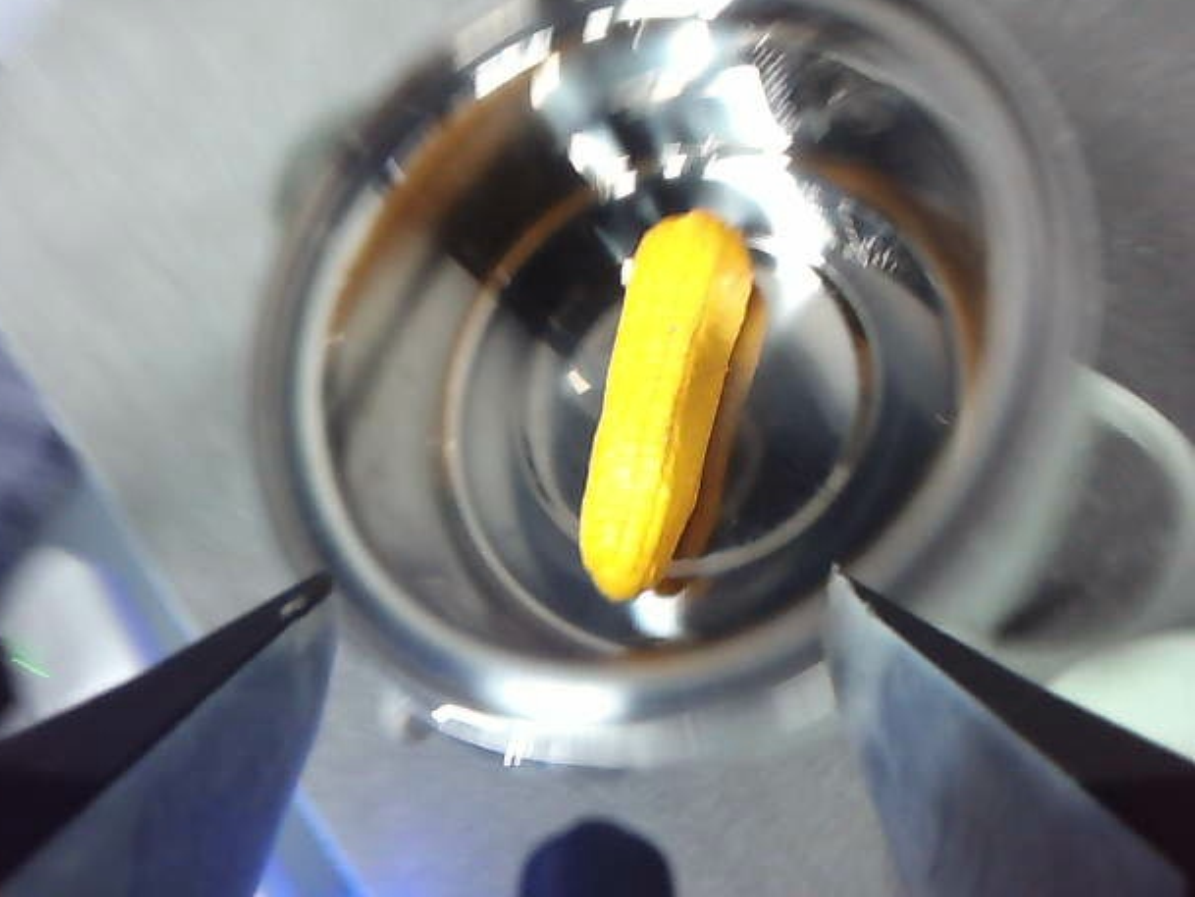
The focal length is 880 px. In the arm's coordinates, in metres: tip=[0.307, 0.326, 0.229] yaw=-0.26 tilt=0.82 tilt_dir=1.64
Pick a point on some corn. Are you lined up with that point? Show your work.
Corn: at (681, 316)
Going straight down, the gripper lands at: (692, 662)
Error right in the picture ≈ -0.007 m
Error up in the picture ≈ 0.112 m
Picture right, in the arm's axes = (cos(yaw), sin(yaw)) = (cos(-0.26), sin(-0.26)) = (0.966, -0.257)
Picture up, in the arm's axes = (-sin(yaw), cos(yaw)) = (0.257, 0.966)
Move = error right × picture right + error up × picture up = -0.007 × (0.966, -0.257) + 0.112 × (0.257, 0.966) = (0.022, 0.110) m
Goal = tip + move = (0.307, 0.326) + (0.022, 0.110) = (0.329, 0.436) m
Length of the move = √(0.022² + 0.110²) = 0.112 m
Lined up (within 0.02 m)? 0.112 ≥ 0.02, so no
